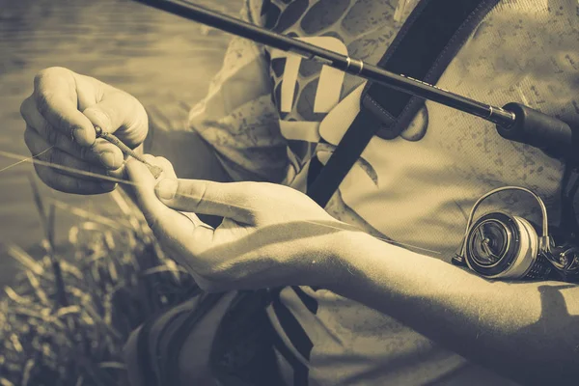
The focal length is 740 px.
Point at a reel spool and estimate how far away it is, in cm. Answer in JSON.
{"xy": [507, 243], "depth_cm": 46.6}
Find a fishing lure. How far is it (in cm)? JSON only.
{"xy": [127, 151], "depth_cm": 49.8}
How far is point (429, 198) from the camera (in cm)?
53.6
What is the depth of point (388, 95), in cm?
53.1
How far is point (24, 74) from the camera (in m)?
0.52
